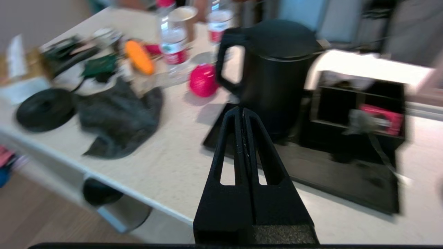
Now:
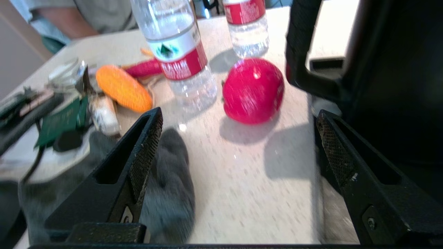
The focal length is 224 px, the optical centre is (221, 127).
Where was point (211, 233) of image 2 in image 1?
[162, 135]
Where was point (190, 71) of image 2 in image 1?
[176, 61]
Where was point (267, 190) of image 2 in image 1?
[193, 125]
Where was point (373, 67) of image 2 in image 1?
[243, 83]
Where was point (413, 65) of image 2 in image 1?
[251, 86]
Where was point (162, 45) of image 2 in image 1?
[164, 45]
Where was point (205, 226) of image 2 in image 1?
[161, 132]
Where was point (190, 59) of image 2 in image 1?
[178, 55]
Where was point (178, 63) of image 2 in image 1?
[171, 56]
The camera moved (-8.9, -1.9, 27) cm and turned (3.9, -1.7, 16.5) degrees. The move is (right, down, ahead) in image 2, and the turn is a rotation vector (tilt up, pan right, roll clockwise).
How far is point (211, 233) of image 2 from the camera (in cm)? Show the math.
In image 1: (162, 135)
Lens distortion: small
Corrected for the turn = (162, 135) rotated by (-3.9, 1.7, -16.5) degrees = (175, 166)
Parallax in y = 166 - 233 = -67 px
Pixels from centre = 166 - 127 = 39 px
Depth = (focal length * move down - pixels from centre * move ahead) / parallax = (224 * (-1.9) - 39 * 27) / (-67) = (-425.6 - 1053) / (-67) = -1478.6 / (-67) = 22.1 cm
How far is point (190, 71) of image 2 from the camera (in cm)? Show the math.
In image 1: (176, 61)
Lens distortion: small
Corrected for the turn = (176, 61) rotated by (-3.9, 1.7, -16.5) degrees = (169, 92)
Parallax in x = 169 - 190 = -21 px
Pixels from centre = 169 - 221 = -52 px
Depth = (focal length * move right - pixels from centre * move ahead) / parallax = (224 * (-8.9) - (-52) * 27) / (-21) = (-1993.6 - (-1404)) / (-21) = -589.6 / (-21) = 28.1 cm
